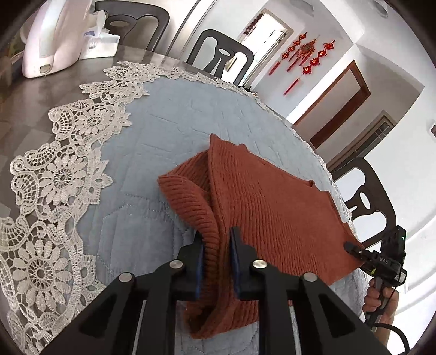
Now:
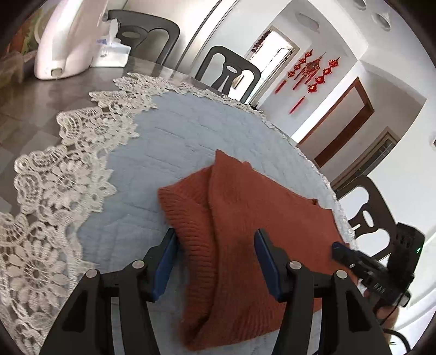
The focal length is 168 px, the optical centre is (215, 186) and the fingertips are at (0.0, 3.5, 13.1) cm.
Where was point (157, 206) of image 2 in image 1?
[155, 194]
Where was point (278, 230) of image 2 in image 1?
[275, 213]
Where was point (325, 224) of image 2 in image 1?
[322, 206]
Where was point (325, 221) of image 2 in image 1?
[322, 203]
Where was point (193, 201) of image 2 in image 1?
[195, 186]
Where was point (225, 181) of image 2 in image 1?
[222, 164]
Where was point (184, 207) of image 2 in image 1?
[186, 193]
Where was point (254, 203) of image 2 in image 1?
[250, 186]
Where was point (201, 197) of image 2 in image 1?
[201, 181]
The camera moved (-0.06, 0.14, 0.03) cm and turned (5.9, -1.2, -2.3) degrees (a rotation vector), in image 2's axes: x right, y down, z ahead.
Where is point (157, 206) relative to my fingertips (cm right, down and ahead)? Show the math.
Same point in image 1: (155, 194)
Lens distortion: small
Without the rotation = (155, 194) rotated by (-5.9, 1.2, 2.3) degrees = (158, 209)
Disparity in y = 209 - 206 = 3 px, too small to triangulate
Depth by eye ≈ 13.1 cm
Right of the camera ≈ -4.7 cm
Down from the camera ≈ 1.7 cm
Offset = (right, down, depth) - fingertips = (-4.7, 1.7, 13.1) - (0.0, 3.5, 13.1) = (-4.7, -1.8, 0.0) cm
Between the fingers? maybe
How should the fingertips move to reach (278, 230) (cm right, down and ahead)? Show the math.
Same point in image 1: (275, 213)
Lens distortion: small
Without the rotation = (275, 213) rotated by (-5.9, 1.2, 2.3) degrees = (279, 234)
Disparity in y = 234 - 230 = 4 px, too small to triangulate
Depth by eye ≈ 17.1 cm
Right of the camera ≈ 6.9 cm
Down from the camera ≈ 4.8 cm
Offset = (right, down, depth) - fingertips = (6.9, 4.8, 17.1) - (0.0, 3.5, 13.1) = (6.9, 1.3, 4.0) cm
Between the fingers? no
